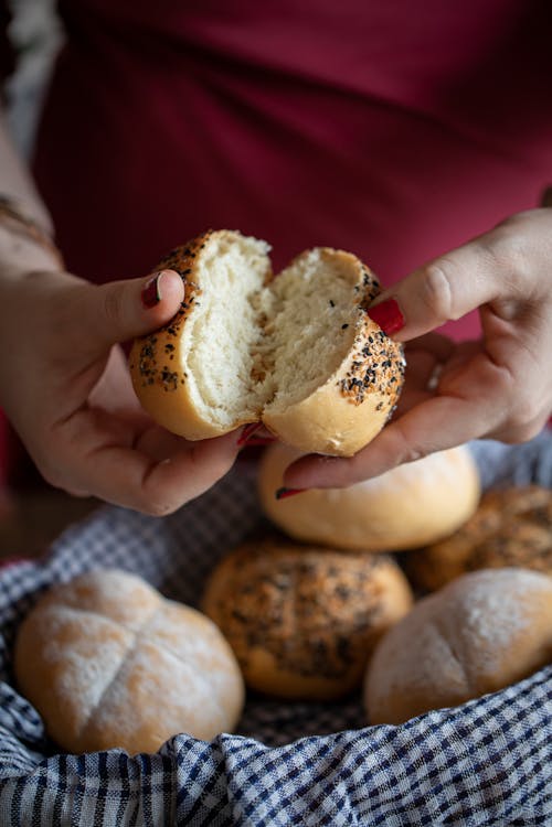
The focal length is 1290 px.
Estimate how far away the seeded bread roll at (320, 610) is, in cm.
54.0
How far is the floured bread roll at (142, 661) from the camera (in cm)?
49.1
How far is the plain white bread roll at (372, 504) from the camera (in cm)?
56.0
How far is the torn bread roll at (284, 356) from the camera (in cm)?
44.6
